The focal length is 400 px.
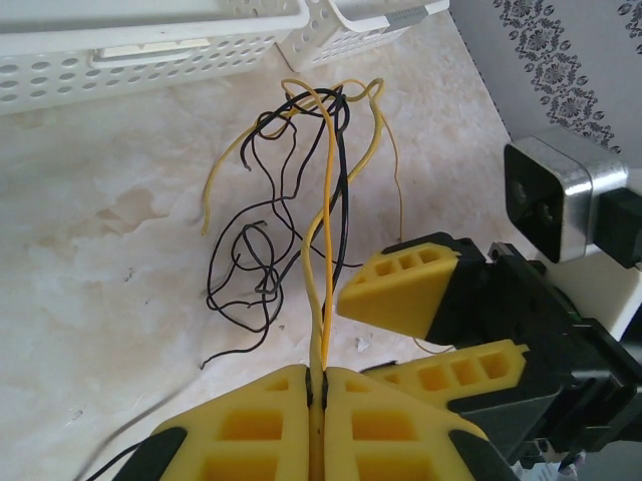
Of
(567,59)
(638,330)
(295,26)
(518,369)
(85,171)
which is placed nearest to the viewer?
(518,369)

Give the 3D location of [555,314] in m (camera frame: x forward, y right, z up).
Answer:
(0.158, 0.097, -0.028)

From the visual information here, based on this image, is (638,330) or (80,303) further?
(80,303)

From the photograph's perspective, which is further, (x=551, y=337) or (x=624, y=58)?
(x=624, y=58)

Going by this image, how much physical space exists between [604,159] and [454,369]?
89 millimetres

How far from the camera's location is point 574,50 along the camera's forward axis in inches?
23.38

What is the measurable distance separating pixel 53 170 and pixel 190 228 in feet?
0.299

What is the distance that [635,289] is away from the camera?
0.496ft

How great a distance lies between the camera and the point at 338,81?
0.424 metres

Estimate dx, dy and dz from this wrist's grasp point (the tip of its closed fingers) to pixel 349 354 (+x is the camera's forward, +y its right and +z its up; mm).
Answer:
(244, 29, -60)

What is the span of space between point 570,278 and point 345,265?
201 mm

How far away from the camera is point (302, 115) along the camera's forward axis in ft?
1.248

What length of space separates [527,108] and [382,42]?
1.125ft

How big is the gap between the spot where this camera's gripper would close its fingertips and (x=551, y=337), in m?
0.106

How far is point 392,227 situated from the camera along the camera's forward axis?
0.412 meters

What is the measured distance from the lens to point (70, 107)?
26.1cm

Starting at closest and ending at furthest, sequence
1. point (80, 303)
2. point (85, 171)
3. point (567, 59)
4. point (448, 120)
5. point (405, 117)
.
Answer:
point (80, 303) → point (85, 171) → point (405, 117) → point (448, 120) → point (567, 59)

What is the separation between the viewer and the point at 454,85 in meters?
0.571

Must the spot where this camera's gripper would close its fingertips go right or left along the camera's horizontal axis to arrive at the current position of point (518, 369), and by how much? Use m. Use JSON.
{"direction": "right", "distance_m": 0.072}

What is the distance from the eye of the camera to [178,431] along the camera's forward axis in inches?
2.49

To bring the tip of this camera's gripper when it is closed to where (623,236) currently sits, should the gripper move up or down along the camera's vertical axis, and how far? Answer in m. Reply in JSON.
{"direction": "up", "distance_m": 0.037}

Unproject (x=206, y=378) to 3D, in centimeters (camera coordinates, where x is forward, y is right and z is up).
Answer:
(26.5, -7.3, -9.1)

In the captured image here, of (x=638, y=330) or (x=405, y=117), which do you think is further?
(x=405, y=117)

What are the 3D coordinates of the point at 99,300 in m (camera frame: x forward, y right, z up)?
(0.241, -0.132, -0.035)

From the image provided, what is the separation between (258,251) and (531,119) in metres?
0.585

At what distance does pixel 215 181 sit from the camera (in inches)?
12.14

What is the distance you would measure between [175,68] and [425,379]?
260 mm
